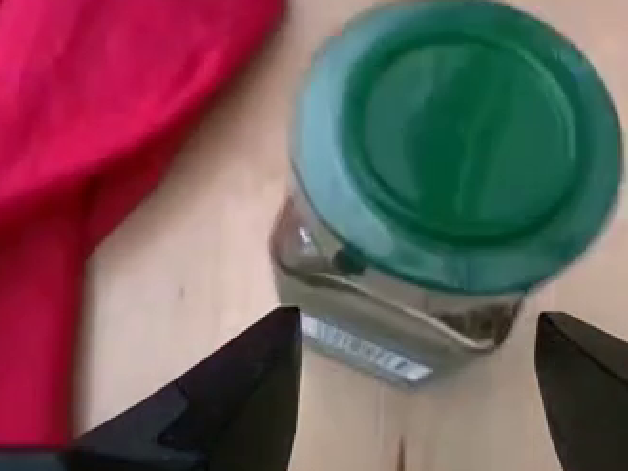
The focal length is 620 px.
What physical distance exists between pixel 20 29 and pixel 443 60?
0.144 meters

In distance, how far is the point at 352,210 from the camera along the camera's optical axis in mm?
77

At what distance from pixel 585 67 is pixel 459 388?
0.112 m

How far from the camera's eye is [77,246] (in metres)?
0.176

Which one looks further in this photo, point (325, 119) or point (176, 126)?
point (176, 126)

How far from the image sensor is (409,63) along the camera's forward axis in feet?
0.274

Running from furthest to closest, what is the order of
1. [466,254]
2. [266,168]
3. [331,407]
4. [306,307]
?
[266,168]
[331,407]
[306,307]
[466,254]

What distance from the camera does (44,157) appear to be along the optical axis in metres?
0.178

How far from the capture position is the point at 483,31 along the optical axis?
85 millimetres

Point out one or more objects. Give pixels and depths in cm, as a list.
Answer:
- green lid (457, 111): 8.1 cm

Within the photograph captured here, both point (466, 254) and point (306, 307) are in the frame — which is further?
point (306, 307)

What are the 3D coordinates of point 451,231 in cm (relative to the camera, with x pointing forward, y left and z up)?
(7.5, -1.7, 0.0)

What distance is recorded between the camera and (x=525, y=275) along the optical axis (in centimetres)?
7.5

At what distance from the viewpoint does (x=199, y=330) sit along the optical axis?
17.8 centimetres

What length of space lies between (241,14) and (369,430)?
0.129 m

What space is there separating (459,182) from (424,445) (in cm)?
11.2

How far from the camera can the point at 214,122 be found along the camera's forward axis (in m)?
0.199

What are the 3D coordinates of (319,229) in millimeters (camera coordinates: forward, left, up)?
(83, -1, 1)
